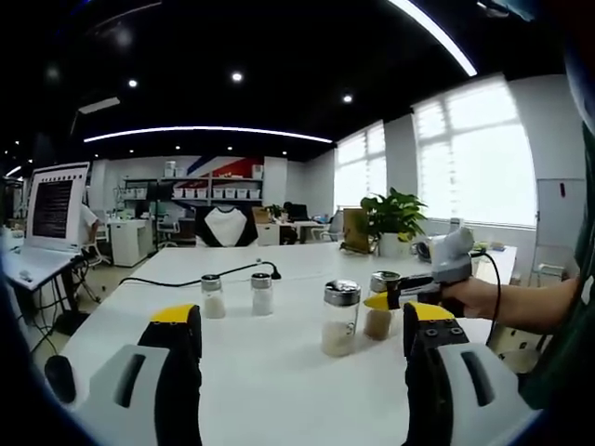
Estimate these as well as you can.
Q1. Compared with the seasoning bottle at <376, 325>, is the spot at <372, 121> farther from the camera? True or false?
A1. True

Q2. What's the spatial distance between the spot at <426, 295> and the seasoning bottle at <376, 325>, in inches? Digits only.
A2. 5

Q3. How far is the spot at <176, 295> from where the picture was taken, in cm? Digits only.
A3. 41

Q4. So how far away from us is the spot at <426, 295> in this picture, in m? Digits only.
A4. 0.22

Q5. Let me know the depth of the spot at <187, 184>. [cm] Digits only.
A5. 439

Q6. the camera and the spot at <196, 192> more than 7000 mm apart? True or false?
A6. False

